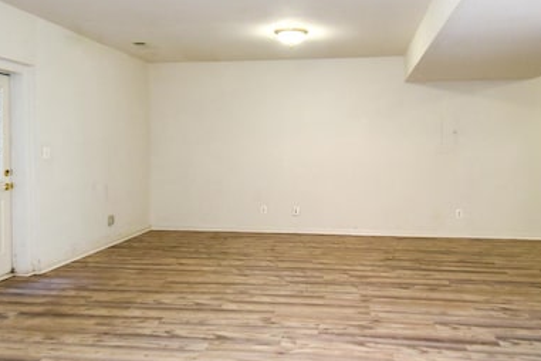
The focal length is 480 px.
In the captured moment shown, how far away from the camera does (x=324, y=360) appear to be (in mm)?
2911

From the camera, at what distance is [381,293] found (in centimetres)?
427

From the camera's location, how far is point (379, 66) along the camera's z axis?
6.91 m

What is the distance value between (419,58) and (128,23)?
309 cm

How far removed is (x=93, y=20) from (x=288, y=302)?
337cm

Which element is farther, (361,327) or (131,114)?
(131,114)

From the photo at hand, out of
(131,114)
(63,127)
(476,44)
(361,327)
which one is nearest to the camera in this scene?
(361,327)

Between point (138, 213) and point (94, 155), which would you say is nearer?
point (94, 155)

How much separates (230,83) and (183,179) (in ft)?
5.42

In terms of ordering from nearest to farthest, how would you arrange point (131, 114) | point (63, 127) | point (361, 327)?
point (361, 327) < point (63, 127) < point (131, 114)

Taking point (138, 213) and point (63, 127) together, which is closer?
point (63, 127)

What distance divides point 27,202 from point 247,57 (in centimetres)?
361

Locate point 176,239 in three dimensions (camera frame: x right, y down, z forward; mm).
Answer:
(-1316, 825, 6765)

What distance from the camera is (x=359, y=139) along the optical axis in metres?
7.03

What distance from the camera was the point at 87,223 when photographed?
5.77 m

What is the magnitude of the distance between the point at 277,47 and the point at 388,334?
13.4 feet

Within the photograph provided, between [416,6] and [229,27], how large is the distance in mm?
1936

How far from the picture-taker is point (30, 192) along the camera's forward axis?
188 inches

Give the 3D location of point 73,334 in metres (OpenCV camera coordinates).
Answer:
(-1.35, 1.05, 3.31)

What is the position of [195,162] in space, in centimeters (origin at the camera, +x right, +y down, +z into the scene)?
(-116, -28, 744)

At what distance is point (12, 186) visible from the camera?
4724mm

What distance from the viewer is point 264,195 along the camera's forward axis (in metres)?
7.30

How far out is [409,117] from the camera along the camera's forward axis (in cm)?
691
